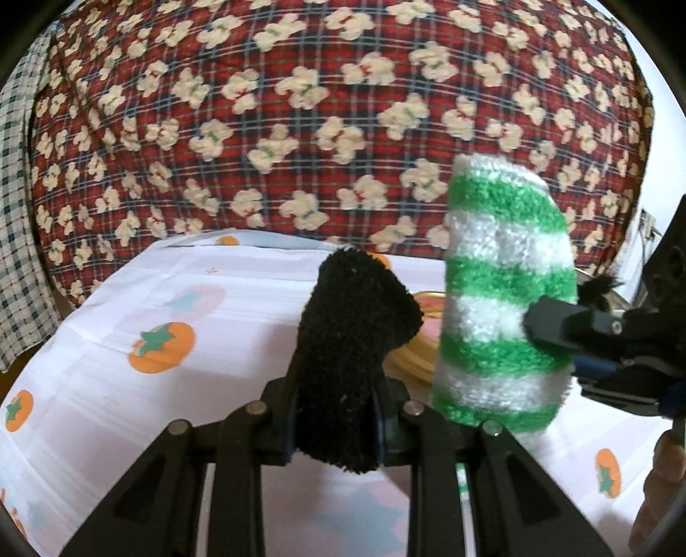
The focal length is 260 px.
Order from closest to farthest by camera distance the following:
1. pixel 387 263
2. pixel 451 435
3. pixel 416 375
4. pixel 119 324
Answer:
pixel 451 435 < pixel 416 375 < pixel 119 324 < pixel 387 263

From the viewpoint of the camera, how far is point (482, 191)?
0.071 metres

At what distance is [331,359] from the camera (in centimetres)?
10.1

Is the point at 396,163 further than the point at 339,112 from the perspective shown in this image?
Yes

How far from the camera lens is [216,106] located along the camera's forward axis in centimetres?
30.4

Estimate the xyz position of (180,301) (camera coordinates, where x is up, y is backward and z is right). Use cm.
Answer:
(-1.1, -30.2, -20.3)

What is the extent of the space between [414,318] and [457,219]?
5.3 centimetres

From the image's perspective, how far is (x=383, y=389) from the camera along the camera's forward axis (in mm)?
90

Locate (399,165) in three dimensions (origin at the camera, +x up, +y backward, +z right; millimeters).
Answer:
(200, -365, 100)

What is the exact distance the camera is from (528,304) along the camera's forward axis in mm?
78

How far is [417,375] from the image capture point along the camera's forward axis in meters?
0.200

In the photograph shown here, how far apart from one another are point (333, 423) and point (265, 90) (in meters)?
0.423

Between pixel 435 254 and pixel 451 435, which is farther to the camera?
pixel 435 254

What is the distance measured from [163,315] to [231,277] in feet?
0.398

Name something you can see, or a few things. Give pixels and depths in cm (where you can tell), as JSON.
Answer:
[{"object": "fuzzy black sock", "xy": [347, 355], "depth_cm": 10.2}, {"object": "green-and-white striped fuzzy sock", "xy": [501, 295], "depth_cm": 7.9}, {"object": "white cloth", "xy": [107, 300]}]

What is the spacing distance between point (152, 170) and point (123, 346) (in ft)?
1.144

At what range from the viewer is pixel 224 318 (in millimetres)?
284

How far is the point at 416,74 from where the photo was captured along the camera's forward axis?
27.8 centimetres
